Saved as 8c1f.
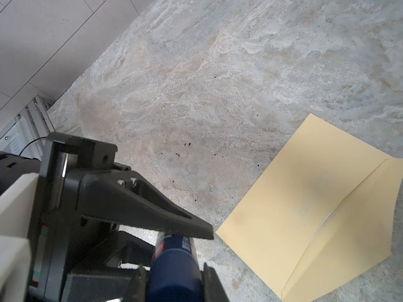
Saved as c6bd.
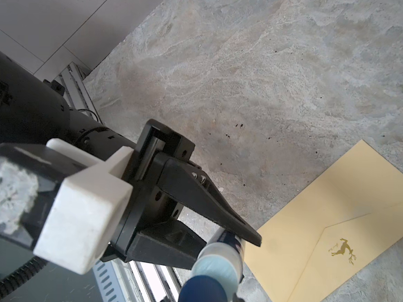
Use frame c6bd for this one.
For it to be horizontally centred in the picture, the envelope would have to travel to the left.
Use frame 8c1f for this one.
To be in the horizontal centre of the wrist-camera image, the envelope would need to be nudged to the left.
